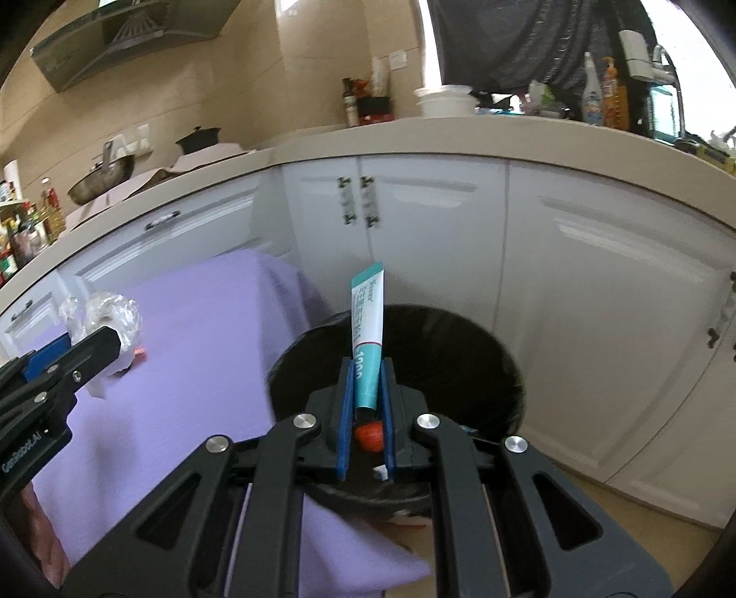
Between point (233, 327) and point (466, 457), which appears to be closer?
point (466, 457)

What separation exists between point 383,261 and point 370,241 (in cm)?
5.7

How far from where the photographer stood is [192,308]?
1.017 ft

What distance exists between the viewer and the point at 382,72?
2.955ft

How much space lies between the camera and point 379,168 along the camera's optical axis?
54.2cm

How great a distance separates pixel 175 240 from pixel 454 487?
2.929 feet

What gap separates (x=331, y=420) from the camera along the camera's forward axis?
3.17 inches

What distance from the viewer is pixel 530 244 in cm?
38.5

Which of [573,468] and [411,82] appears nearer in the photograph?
[573,468]

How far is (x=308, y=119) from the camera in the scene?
34.96 inches

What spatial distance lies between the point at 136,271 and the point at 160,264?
83mm

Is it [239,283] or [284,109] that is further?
[284,109]

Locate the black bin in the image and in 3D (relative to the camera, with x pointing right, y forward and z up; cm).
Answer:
(437, 350), at (9.3, 36.7, -7.1)

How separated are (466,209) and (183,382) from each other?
466 mm

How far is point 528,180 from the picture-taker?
0.337m

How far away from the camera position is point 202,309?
30.4 cm

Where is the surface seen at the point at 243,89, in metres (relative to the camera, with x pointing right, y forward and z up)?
(-0.595, 0.987, 0.990)

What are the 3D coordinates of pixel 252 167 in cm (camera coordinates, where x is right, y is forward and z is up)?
(-36.1, 76.5, 40.3)
